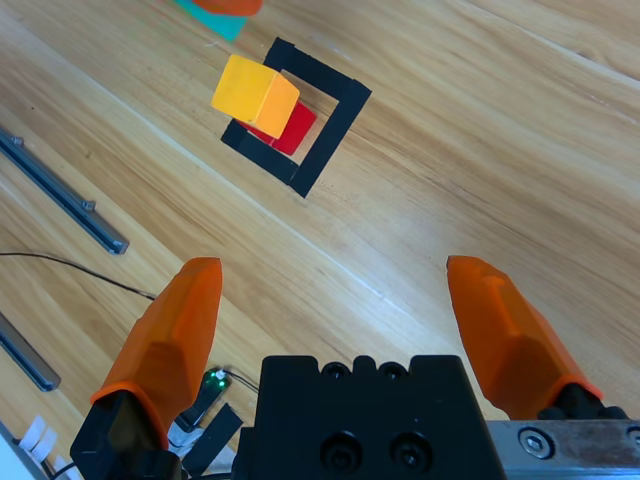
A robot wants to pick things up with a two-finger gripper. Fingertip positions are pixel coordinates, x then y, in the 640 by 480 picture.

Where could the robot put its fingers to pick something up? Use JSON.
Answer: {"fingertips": [[254, 48], [270, 162]]}

